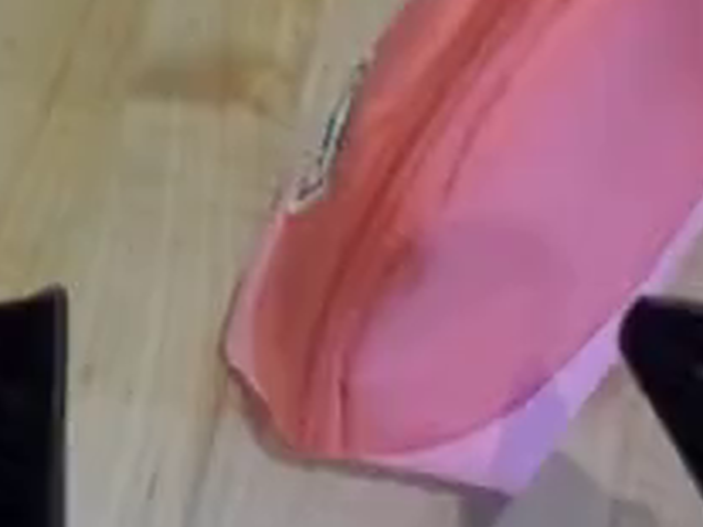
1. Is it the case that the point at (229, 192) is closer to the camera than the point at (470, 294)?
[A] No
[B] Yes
[A] No
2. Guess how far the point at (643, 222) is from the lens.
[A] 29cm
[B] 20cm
[A] 29cm
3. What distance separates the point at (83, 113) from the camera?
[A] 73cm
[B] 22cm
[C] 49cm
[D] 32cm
[D] 32cm
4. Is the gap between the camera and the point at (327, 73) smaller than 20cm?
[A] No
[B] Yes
[A] No
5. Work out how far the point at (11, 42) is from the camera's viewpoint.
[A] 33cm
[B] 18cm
[A] 33cm
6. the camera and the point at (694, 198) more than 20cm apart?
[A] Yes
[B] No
[A] Yes
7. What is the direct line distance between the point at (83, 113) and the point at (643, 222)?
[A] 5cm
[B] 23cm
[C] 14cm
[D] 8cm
[C] 14cm
